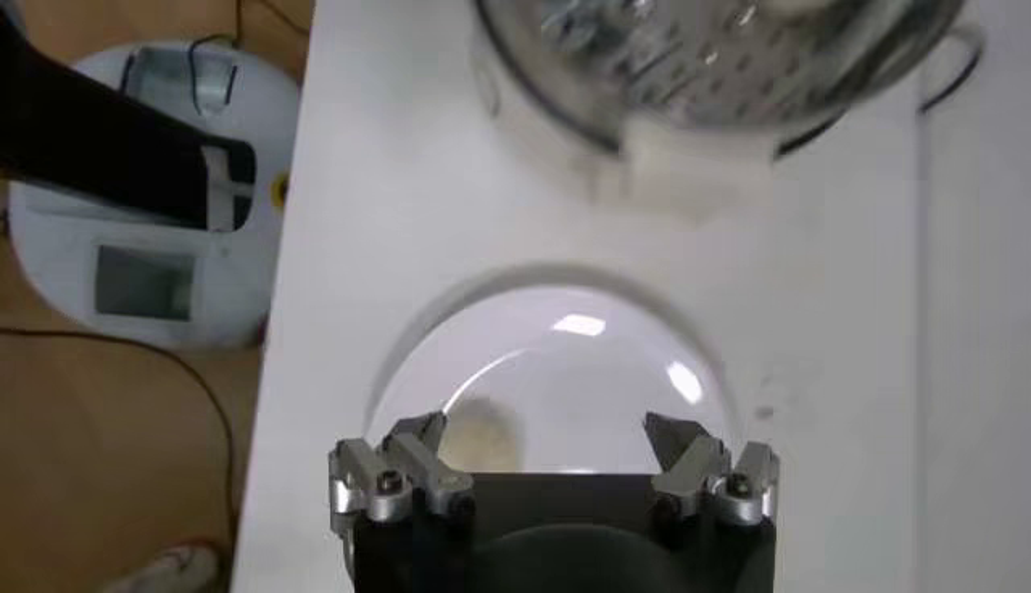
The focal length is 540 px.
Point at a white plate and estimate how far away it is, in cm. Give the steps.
Location: (545, 368)
Endpoints: (394, 377), (716, 381)
Size in the image = sqrt((716 - 394)**2 + (381 - 377)**2) = 322 px
True size ~ 27.1 cm
Depth = focal length * true size / size in the image = 540 * 27.1 / 322 = 45.4 cm
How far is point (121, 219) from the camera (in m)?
0.95
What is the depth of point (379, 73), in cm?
49.2
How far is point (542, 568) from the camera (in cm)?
12.5
